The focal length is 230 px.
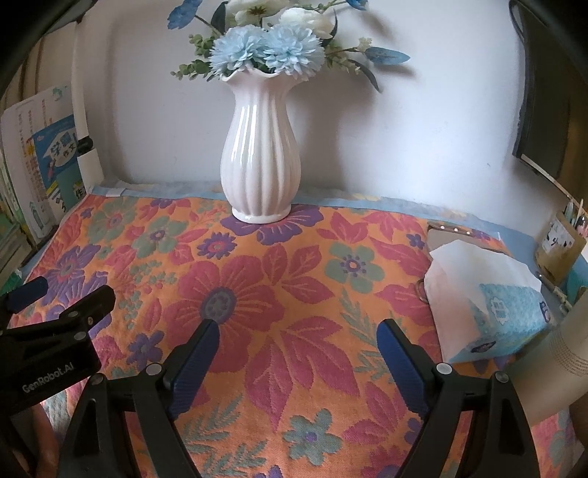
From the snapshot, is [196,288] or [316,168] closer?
[196,288]

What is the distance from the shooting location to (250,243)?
9.00 inches

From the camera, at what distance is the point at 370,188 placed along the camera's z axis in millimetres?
344

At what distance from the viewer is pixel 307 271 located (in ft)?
0.670

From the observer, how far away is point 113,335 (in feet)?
0.443

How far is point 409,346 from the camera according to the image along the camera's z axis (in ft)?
0.269

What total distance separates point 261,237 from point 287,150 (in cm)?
9.5

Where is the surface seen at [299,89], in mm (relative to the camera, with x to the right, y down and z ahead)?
(5, -238, 250)

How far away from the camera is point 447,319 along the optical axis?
5.60 inches

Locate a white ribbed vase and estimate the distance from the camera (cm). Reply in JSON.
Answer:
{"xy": [261, 158], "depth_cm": 20.3}

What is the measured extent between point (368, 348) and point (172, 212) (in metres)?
0.277

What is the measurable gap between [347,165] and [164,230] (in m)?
0.275

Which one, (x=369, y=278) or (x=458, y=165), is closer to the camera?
(x=369, y=278)

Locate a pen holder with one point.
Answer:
(560, 246)

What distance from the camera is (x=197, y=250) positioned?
0.715 ft

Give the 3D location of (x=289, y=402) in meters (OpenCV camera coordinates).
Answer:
(-0.004, 0.087, 0.119)

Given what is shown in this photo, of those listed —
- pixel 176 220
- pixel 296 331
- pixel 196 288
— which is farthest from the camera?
pixel 176 220

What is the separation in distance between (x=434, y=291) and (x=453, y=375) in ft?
0.414

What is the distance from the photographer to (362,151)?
12.00 inches
